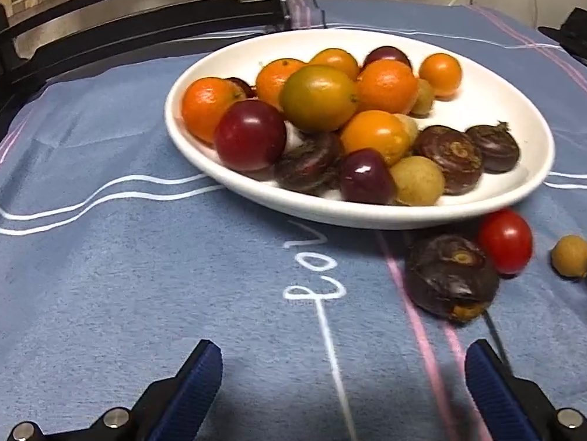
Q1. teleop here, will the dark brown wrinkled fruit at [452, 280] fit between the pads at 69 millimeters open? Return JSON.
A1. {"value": true}

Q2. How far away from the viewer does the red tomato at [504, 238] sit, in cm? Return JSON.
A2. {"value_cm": 15.2}

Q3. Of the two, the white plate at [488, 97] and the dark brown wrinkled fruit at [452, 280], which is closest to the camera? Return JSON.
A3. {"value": "dark brown wrinkled fruit"}

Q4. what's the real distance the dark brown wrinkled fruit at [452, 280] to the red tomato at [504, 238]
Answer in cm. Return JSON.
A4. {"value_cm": 3.9}

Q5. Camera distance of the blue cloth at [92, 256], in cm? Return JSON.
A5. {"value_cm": 15.2}

